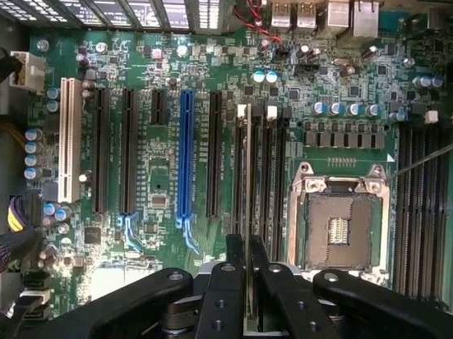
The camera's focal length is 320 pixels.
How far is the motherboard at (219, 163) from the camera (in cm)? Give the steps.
Real size: about 27.4 cm
Endpoints: (25, 173), (400, 154)
Apparent size = sqrt((400 - 25)^2 + (173 - 154)^2) = 375 px
Depth = focal length * real size / apparent size = 320 * 27.4 / 375 = 23.4 cm
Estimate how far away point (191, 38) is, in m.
0.24
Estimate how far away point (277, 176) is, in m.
0.24
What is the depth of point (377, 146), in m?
0.24
